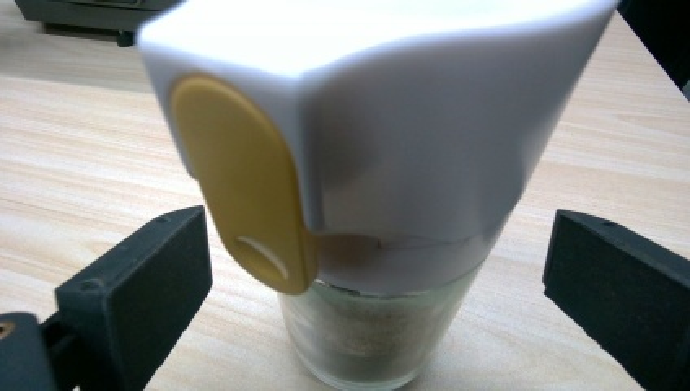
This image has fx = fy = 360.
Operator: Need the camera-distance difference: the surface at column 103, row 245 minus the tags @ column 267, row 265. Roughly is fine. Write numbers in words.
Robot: not in the image
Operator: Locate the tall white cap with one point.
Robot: column 391, row 123
